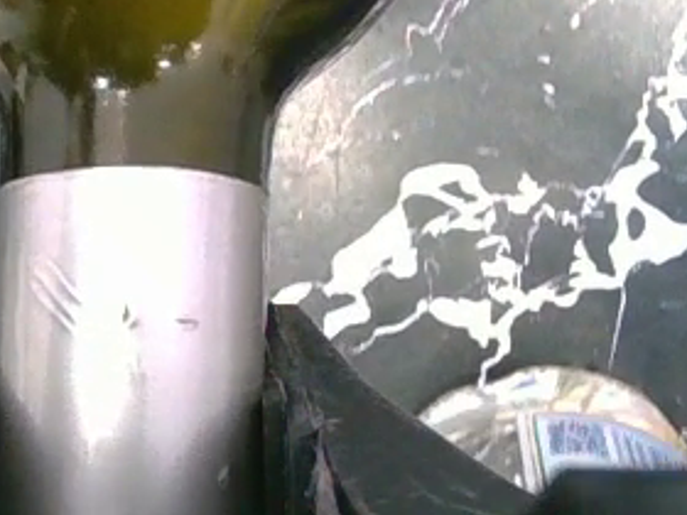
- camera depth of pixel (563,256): 28.9 centimetres
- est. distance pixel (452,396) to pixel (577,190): 6.8 centimetres
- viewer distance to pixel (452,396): 30.6 centimetres
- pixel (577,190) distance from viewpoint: 28.1 centimetres
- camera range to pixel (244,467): 10.8 centimetres
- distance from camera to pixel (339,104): 27.4 centimetres
